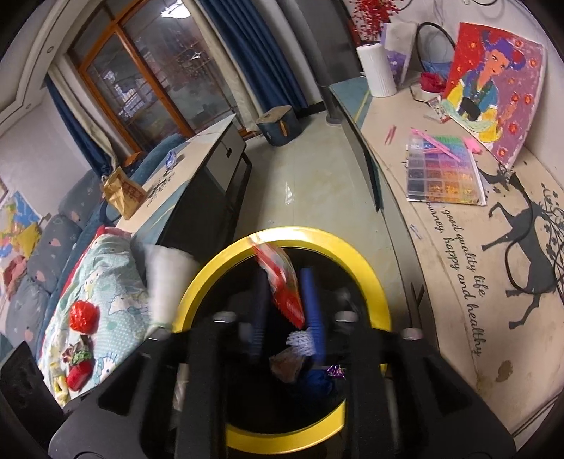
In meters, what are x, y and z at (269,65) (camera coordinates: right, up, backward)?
(-0.099, 1.297, -1.429)

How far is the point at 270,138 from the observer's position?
165.4 centimetres

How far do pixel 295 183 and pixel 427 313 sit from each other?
1081mm

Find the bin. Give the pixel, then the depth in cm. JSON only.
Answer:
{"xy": [352, 254], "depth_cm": 21.2}

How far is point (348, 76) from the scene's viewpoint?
4.103 ft

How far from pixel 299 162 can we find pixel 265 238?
3.840 feet

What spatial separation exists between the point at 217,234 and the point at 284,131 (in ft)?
3.26

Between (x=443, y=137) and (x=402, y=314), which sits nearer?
(x=443, y=137)

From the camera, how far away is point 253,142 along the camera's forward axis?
196.1 centimetres

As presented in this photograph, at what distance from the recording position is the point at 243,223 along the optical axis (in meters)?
1.21

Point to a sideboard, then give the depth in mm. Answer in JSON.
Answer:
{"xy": [440, 265], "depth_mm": 227}

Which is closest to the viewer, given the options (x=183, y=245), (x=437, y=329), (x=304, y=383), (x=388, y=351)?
(x=388, y=351)

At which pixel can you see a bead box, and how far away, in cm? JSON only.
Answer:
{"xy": [444, 173], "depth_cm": 28.3}

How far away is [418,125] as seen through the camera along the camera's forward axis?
0.43 metres

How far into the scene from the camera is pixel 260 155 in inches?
66.70

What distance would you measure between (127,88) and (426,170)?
9.815 feet

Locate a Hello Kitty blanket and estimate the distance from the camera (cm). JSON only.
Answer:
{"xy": [116, 282], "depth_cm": 32.5}

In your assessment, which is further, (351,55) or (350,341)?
(351,55)

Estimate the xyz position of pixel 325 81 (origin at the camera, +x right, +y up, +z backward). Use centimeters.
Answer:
(31.3, 102.4, -128.3)

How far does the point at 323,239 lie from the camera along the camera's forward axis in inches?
9.53

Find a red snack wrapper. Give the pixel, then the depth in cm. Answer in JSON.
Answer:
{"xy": [282, 282], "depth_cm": 11.4}

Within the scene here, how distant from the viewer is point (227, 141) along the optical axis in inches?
50.90

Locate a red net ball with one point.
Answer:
[82, 316]
